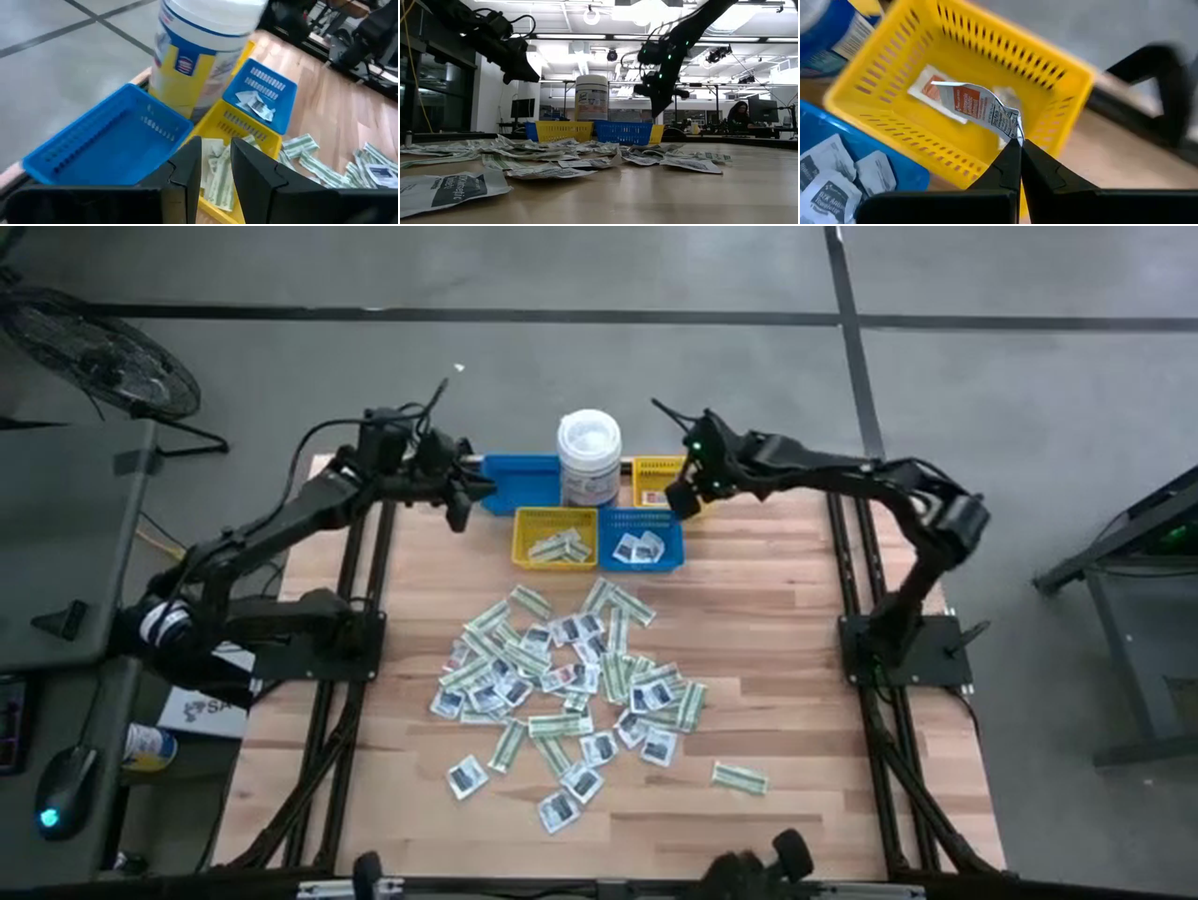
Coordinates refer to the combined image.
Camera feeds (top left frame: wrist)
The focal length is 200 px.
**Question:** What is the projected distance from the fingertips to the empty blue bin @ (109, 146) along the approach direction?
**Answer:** 144 mm

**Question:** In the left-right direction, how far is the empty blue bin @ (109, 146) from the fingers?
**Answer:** 134 mm left

